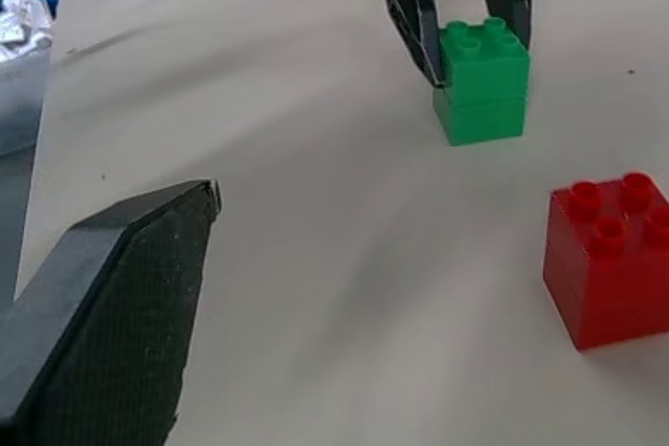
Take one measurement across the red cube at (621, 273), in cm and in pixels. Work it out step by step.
True span ≈ 4.5 cm
Endpoints: (603, 183), (634, 338)
Span in pixels = √((634 - 603)² + (338 - 183)²) = 158 px
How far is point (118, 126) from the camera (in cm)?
30.0
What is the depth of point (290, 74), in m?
0.33
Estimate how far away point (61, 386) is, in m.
0.06
